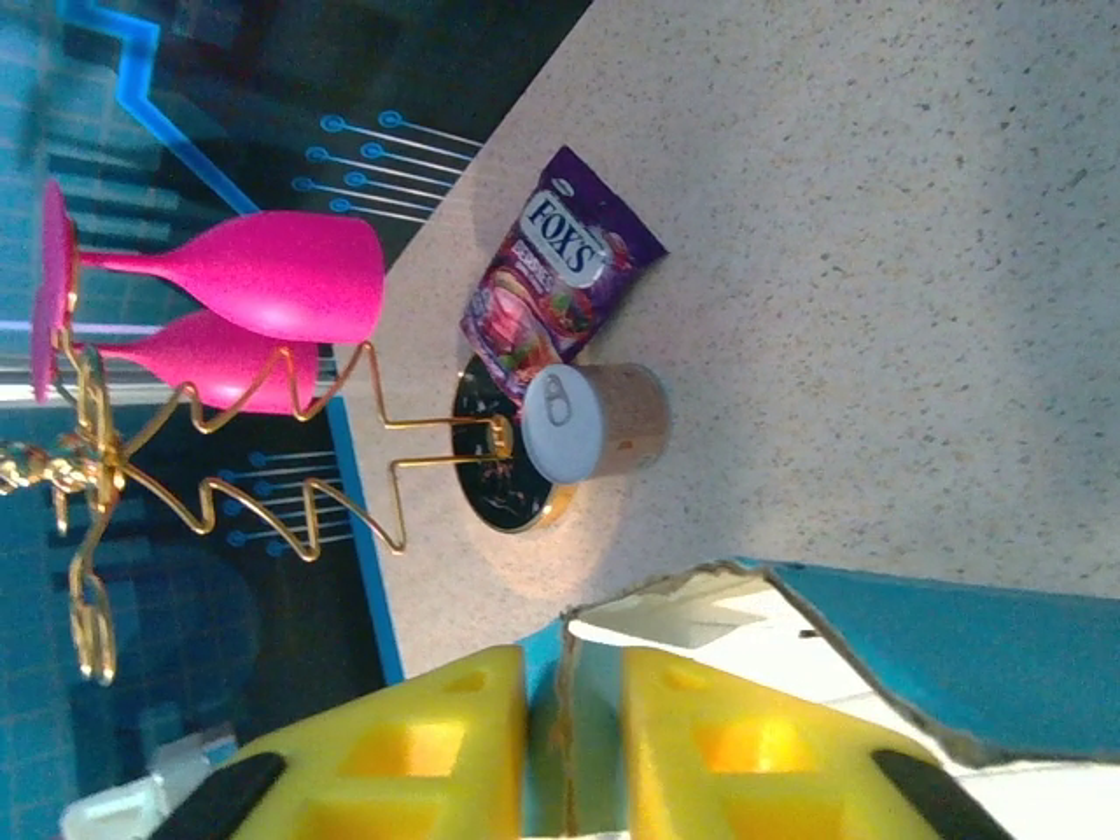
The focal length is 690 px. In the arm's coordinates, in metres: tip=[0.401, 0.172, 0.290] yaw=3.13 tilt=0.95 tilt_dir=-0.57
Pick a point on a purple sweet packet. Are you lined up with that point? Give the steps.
Purple sweet packet: at (578, 249)
Where the gripper would land if lowered vertically: (572, 681)
Offset right in the image ~ -0.272 m
Offset up in the image ~ 0.147 m
Image right, in the arm's axes = (cos(yaw), sin(yaw)) = (cos(3.13), sin(3.13)) = (-1.000, 0.012)
Image up, in the arm's axes = (-sin(yaw), cos(yaw)) = (-0.012, -1.000)
Move = offset right * image right + offset up * image up = -0.272 * (-1.000, 0.012) + 0.147 * (-0.012, -1.000) = (0.270, -0.150) m
Goal = tip + move = (0.401, 0.172) + (0.270, -0.150) = (0.671, 0.022) m
Distance to move = sqrt(0.270**2 + (-0.150)**2) = 0.309 m
Lined up (within 0.02 m)? 0.309 >= 0.02, so no
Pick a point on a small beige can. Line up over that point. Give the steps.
Small beige can: at (597, 419)
Where the gripper would land if lowered vertically: (572, 681)
Offset right in the image ~ -0.227 m, after correcting for the viewing angle (in raw pixels, the point is right of the landing spot)
Offset up in the image ~ 0.034 m
Image right, in the arm's axes = (cos(yaw), sin(yaw)) = (cos(3.13), sin(3.13)) = (-1.000, 0.012)
Image up, in the arm's axes = (-sin(yaw), cos(yaw)) = (-0.012, -1.000)
Move = offset right * image right + offset up * image up = -0.227 * (-1.000, 0.012) + 0.034 * (-0.012, -1.000) = (0.227, -0.037) m
Goal = tip + move = (0.401, 0.172) + (0.227, -0.037) = (0.628, 0.135) m
Distance to move = sqrt(0.227**2 + (-0.037)**2) = 0.230 m
Lined up before the move (within 0.02 m)? 0.230 >= 0.02, so no
